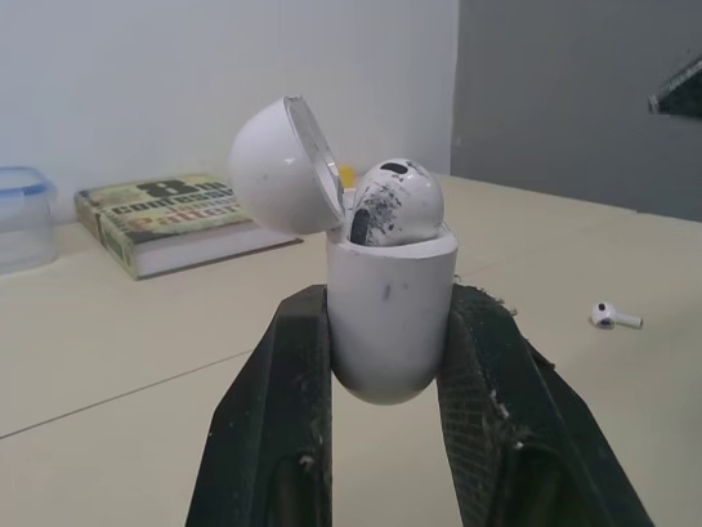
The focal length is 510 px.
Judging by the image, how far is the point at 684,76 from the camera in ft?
0.567

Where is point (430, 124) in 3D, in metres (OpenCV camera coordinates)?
(0.140, -0.245, 0.886)

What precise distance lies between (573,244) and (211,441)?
0.495 meters

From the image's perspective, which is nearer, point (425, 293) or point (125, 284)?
point (425, 293)

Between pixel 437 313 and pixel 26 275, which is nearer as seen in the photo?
pixel 437 313

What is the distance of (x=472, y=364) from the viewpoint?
0.227 feet

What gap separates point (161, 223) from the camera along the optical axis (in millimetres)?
457

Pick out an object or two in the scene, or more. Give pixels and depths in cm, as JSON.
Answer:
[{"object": "raised case", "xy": [390, 312], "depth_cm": 7.5}]

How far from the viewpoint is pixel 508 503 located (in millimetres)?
62

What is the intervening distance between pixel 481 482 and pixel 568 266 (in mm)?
410

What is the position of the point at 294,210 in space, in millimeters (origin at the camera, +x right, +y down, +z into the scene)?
(-8, -8, 73)

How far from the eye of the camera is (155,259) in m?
0.421

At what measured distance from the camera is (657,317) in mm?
344

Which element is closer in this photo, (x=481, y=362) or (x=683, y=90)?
(x=481, y=362)

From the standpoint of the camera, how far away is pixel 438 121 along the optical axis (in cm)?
89.4

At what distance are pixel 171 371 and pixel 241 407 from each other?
0.805 feet

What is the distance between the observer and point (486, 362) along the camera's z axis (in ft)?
0.223

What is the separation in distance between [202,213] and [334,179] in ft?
1.428
